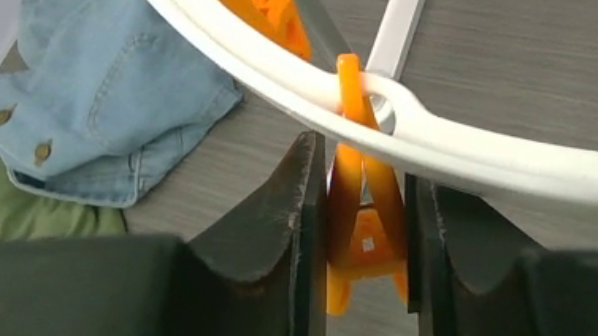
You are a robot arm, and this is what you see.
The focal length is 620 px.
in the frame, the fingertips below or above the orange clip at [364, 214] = above
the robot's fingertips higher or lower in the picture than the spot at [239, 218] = higher
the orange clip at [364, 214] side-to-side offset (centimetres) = left by 0.2
